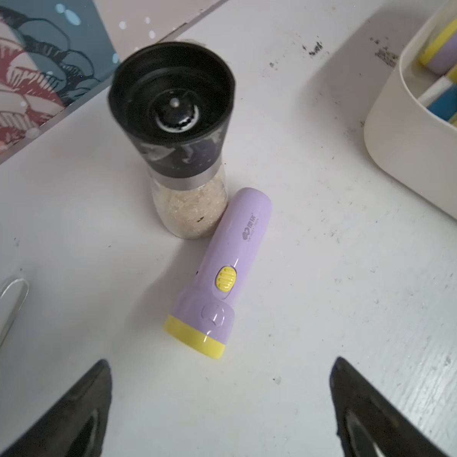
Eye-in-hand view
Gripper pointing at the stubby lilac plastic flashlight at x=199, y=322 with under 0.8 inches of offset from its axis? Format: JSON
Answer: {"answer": false}
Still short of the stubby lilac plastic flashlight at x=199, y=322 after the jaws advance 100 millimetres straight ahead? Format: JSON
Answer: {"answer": false}
